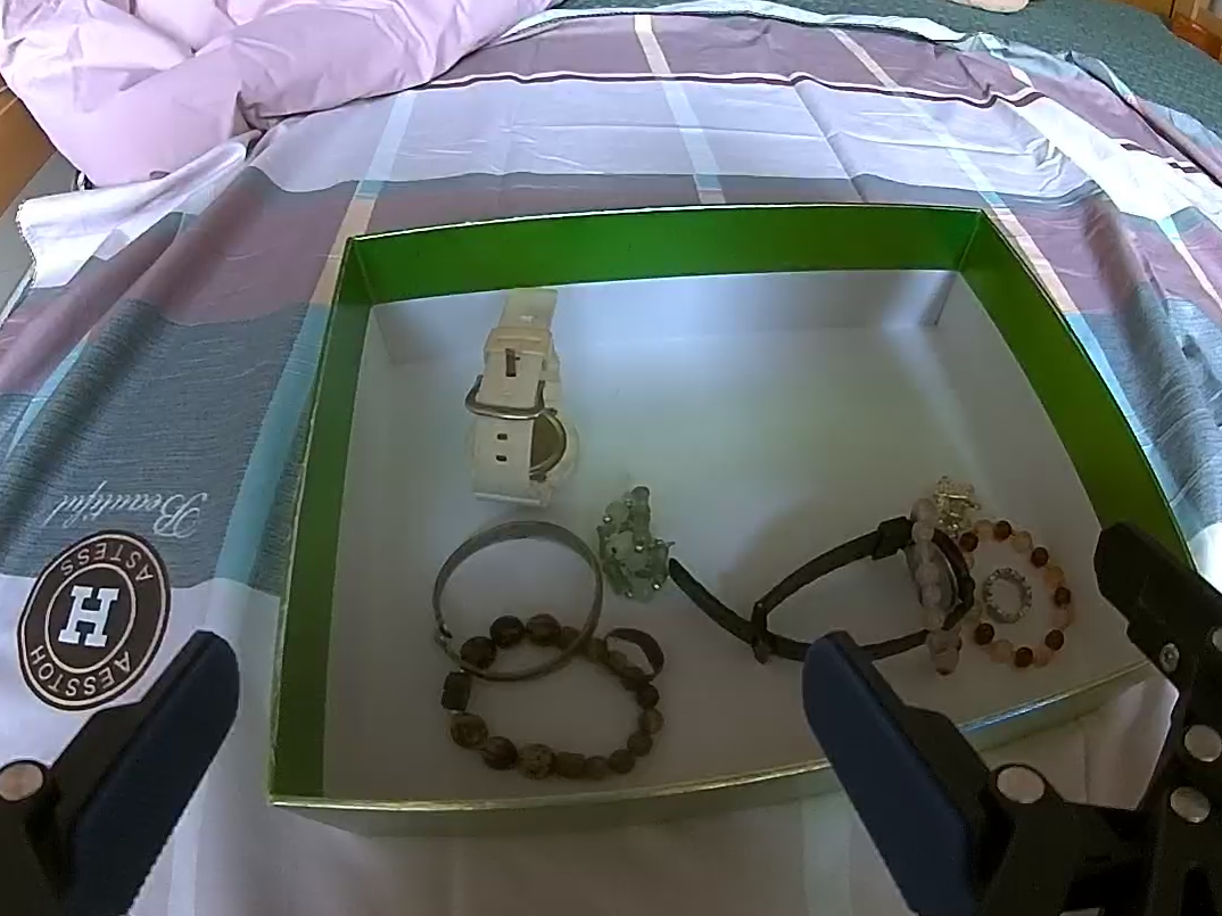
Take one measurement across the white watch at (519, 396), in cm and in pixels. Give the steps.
Physical size: about 7.7 cm
Edge pixels: (514, 291), (525, 503)
Apparent size = sqrt((525 - 514)^2 + (503 - 291)^2) = 212 px
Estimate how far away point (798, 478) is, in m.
0.26
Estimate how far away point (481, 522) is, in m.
0.26
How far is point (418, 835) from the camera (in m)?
0.18
